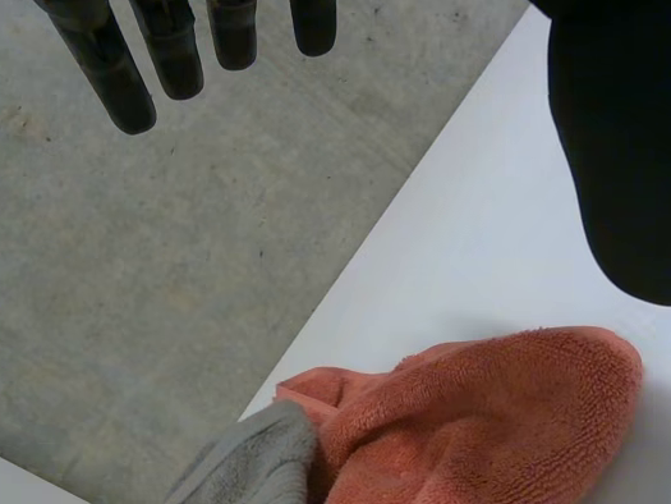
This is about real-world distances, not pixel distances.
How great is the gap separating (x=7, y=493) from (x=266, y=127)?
1.615ft

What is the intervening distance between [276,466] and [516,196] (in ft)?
0.890

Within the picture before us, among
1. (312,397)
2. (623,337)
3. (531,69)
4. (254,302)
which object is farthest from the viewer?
(254,302)

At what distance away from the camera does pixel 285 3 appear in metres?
0.620

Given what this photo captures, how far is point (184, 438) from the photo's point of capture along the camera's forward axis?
0.629 m

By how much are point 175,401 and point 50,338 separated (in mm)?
164

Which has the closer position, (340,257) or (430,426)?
(430,426)

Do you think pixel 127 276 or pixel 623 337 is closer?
pixel 623 337

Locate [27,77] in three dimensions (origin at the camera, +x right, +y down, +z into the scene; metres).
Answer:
(-0.345, -0.196, 0.549)

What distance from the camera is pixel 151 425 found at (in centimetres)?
61.7

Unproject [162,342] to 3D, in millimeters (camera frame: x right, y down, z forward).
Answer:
(-211, 110, 613)

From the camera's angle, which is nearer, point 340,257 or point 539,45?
point 539,45

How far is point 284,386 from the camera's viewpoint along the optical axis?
1.306ft

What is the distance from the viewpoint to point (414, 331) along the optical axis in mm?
406

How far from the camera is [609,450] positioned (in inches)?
7.85

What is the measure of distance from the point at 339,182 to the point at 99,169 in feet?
0.958

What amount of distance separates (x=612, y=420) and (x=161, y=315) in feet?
1.708

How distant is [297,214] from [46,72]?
33.0 cm

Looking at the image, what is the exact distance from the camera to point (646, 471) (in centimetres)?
19.5

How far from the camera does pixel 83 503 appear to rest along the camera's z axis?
0.580m

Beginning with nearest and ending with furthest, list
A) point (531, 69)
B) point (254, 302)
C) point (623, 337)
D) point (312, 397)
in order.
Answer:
point (623, 337) < point (312, 397) < point (531, 69) < point (254, 302)

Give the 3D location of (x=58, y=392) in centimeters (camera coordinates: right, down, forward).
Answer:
(-32.6, 16.5, 58.5)

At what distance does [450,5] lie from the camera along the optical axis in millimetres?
681
